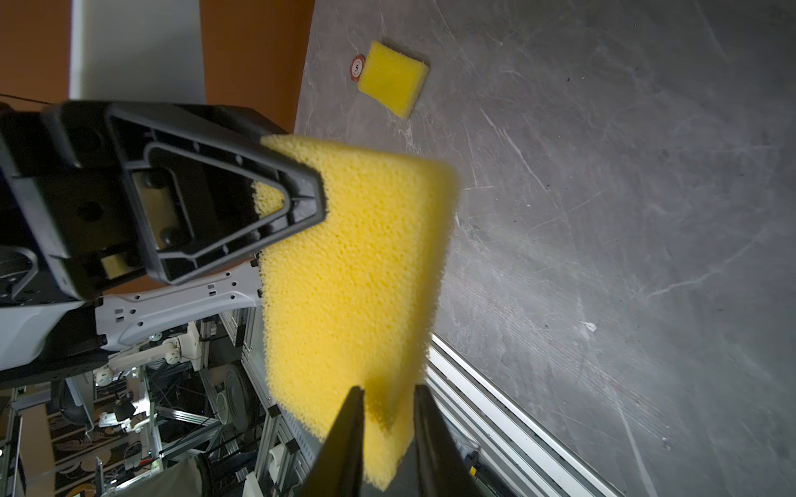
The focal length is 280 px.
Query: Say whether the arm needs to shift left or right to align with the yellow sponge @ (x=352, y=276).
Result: left
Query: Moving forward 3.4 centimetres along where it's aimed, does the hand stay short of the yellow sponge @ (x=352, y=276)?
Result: no
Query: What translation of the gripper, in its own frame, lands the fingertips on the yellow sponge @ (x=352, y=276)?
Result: 1.1 centimetres left, 3.6 centimetres up, 1.6 centimetres forward
